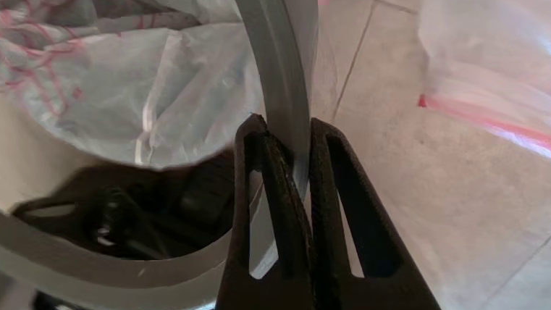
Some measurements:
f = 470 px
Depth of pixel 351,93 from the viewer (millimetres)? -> approximately 521 mm
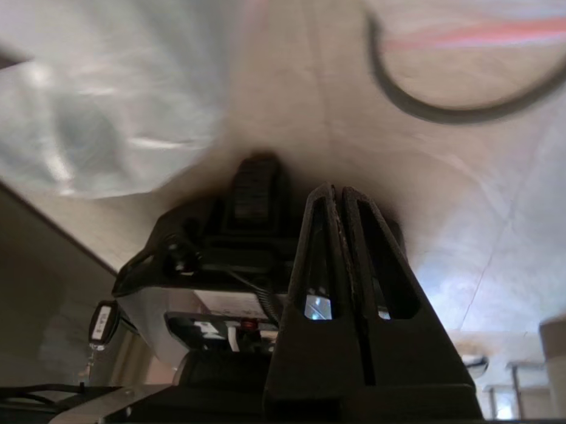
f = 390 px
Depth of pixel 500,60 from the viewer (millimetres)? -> approximately 432 mm
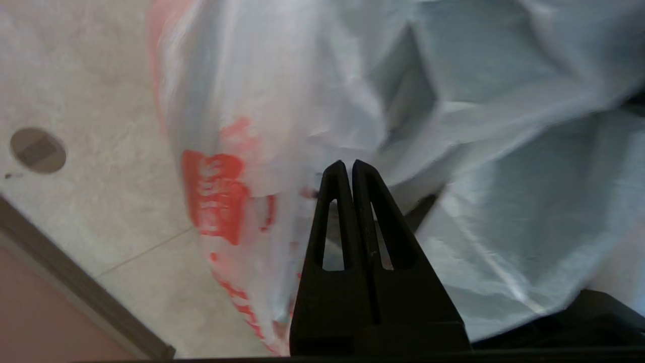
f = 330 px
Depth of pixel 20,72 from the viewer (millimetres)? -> approximately 383 mm
